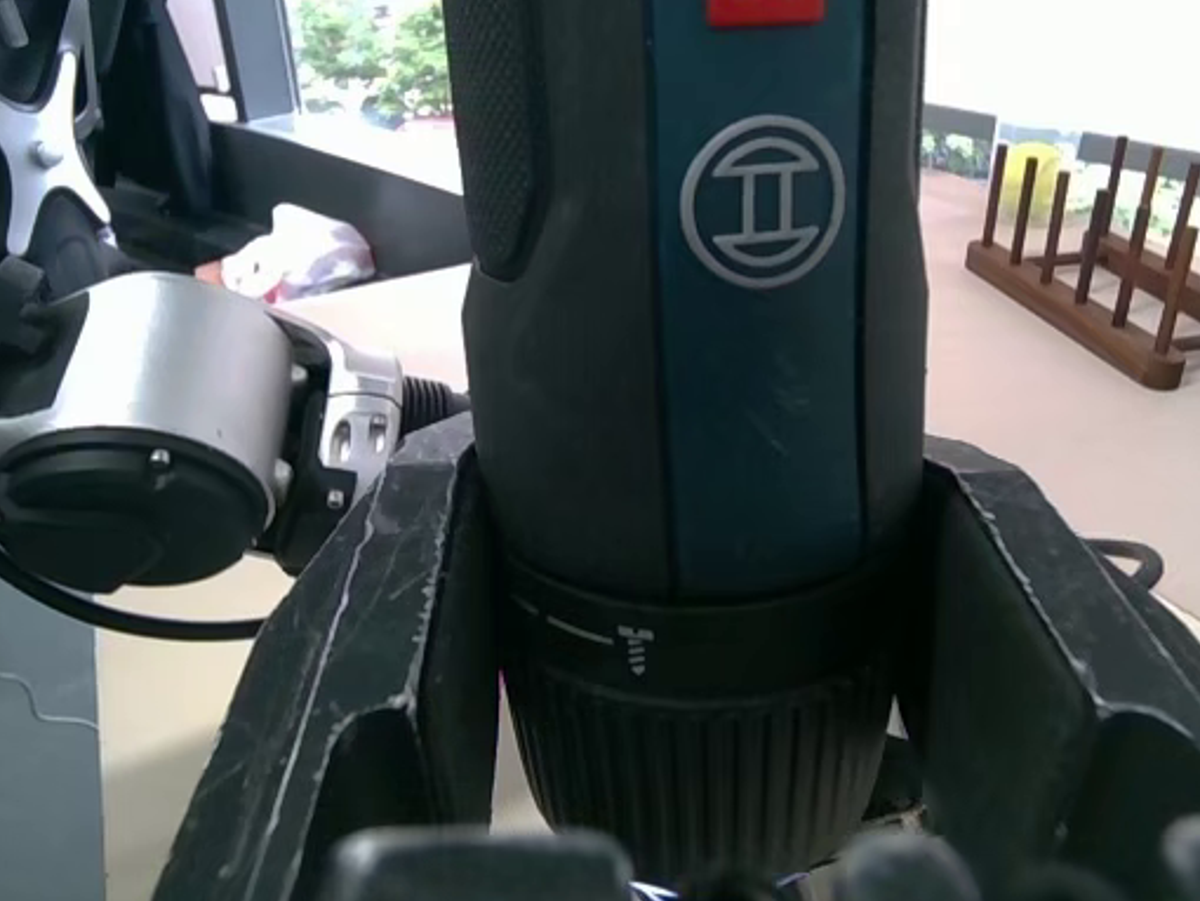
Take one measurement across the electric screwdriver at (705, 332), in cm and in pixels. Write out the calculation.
Physical size ≈ 3.6 cm
Opposite edges: (467, 332), (923, 332)
Size in pixels = 923 - 467 = 456 px
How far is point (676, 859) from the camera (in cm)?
8.3
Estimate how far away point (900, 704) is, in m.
0.086
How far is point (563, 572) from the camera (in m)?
0.073
